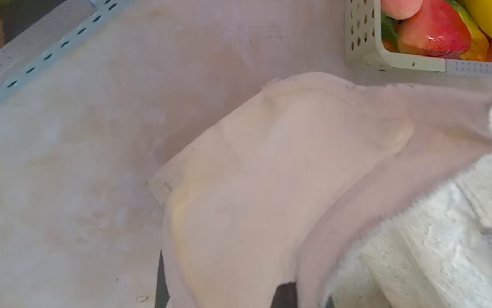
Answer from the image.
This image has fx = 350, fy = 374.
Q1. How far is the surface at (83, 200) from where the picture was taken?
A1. About 315 millimetres

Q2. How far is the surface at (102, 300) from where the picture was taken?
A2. About 321 millimetres

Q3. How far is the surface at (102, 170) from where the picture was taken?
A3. About 316 millimetres

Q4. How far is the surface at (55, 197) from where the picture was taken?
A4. About 312 millimetres

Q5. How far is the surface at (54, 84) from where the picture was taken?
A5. About 308 millimetres

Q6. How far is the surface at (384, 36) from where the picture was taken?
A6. About 282 millimetres

